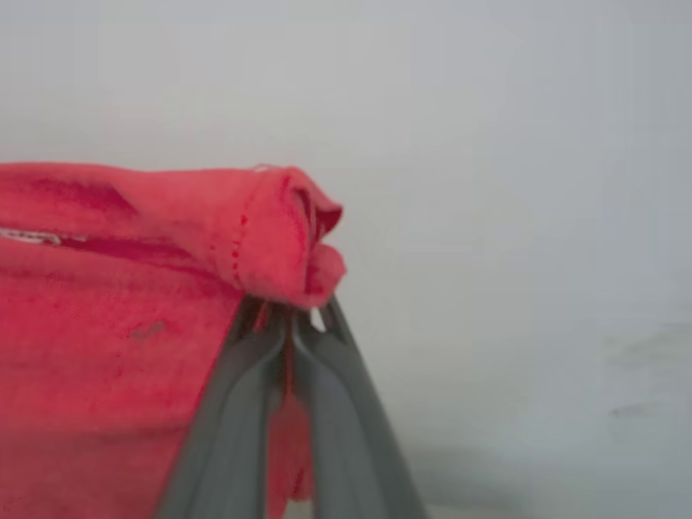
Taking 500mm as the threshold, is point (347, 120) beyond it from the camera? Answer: no
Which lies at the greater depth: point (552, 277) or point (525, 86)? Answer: point (552, 277)
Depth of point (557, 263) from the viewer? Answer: 425mm
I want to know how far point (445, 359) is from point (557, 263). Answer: 140mm
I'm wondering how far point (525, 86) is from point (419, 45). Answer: 79mm
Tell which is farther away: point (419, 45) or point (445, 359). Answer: point (445, 359)
